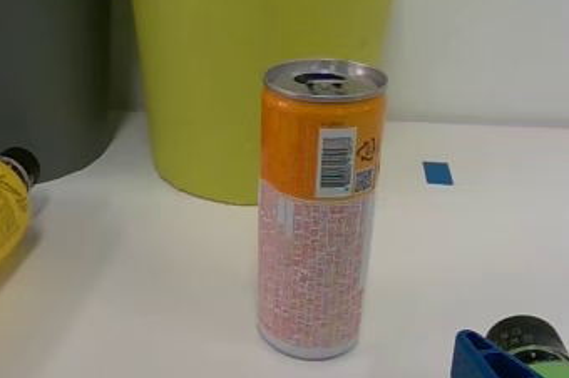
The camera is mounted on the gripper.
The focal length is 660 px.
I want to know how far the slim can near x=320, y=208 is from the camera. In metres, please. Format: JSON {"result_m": 0.272}
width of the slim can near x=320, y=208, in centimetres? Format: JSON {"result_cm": 4.9}
